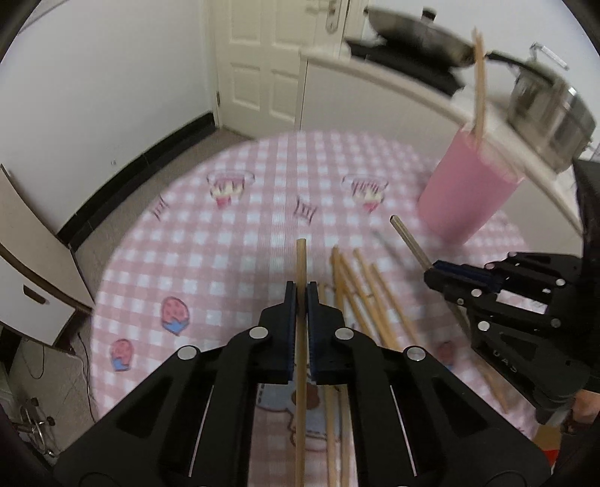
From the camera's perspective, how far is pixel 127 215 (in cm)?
103.4

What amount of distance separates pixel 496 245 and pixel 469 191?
0.133 metres

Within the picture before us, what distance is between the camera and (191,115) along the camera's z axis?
1.336 metres

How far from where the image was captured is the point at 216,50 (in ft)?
3.383

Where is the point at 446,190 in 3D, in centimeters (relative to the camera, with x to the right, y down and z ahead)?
(14.0, -3.9, 19.3)

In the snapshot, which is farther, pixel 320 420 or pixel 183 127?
pixel 183 127

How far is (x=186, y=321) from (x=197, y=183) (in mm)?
151

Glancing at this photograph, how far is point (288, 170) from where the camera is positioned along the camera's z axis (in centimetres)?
25.9

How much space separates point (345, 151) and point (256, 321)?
0.232 meters

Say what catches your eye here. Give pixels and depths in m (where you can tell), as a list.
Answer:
- white counter (394,86): 0.361 m
- steel pot (551,100)
- low cabinet (22,262)
- white door (270,60): 0.947 m
- wok (416,33)
- pink checked tablecloth (233,232): 0.205 m

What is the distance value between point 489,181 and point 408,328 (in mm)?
143

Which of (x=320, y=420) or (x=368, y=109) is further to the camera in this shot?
(x=368, y=109)

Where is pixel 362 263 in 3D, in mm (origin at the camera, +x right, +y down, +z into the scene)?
(53, 29, 198)

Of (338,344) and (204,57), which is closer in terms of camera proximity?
(338,344)

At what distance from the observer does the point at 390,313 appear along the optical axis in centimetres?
17.5

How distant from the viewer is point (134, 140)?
1061 millimetres

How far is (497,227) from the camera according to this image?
0.802ft

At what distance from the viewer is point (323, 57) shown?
0.392 metres
